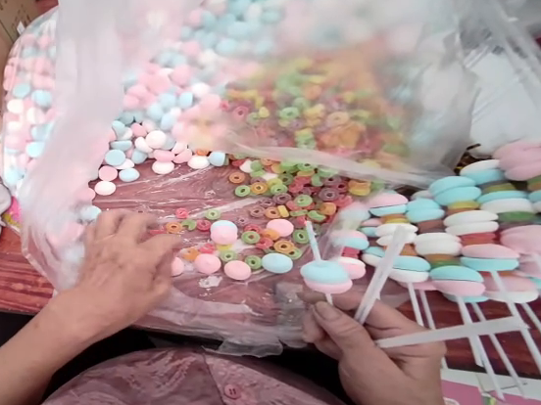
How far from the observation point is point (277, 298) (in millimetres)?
335

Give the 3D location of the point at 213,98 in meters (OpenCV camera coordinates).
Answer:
(-0.061, -0.157, 0.365)

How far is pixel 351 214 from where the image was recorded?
1.208 ft

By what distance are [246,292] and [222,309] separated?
0.112 feet

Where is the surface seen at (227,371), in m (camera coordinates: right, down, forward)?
(-0.033, 0.191, 0.275)

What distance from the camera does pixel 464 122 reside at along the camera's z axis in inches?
14.35

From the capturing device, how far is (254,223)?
0.366 m

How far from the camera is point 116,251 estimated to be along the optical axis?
218 mm

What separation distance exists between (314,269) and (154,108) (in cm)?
27.1

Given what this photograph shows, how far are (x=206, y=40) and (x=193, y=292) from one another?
39.4 cm

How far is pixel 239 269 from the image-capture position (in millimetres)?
325

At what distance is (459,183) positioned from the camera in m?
0.356

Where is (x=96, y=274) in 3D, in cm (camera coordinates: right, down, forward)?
(-12.5, 7.6, 21.0)

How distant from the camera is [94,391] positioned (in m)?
0.208

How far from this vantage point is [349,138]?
14.97 inches
